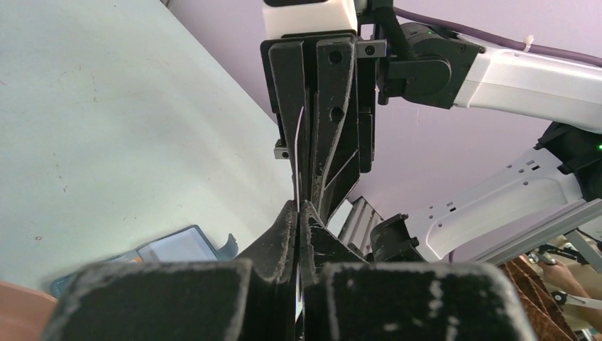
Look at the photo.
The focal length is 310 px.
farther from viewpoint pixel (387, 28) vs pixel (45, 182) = pixel (45, 182)
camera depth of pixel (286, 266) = 7.5 centimetres
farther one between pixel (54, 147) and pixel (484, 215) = pixel (484, 215)
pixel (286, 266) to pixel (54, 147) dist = 36.5 centimetres
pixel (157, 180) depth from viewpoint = 38.9 centimetres
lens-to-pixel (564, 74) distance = 27.1 centimetres
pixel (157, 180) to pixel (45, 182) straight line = 11.4 centimetres
